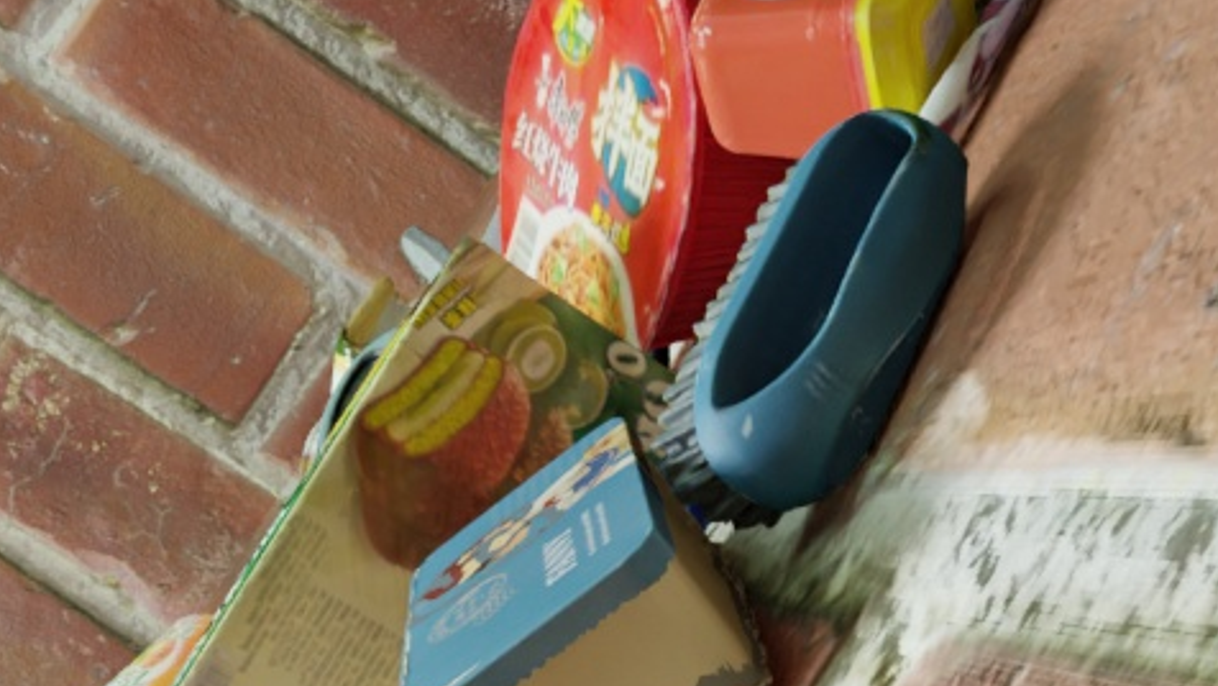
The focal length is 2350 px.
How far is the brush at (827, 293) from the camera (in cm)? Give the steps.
Edges: (925, 120), (710, 523)
Actual size across the view ≈ 12.8 cm
Apparent size = √((925 − 710)² + (523 − 120)²) = 457 px
Depth = focal length × actual size / apparent size = 2350 × 12.8 / 457 = 65.8 cm
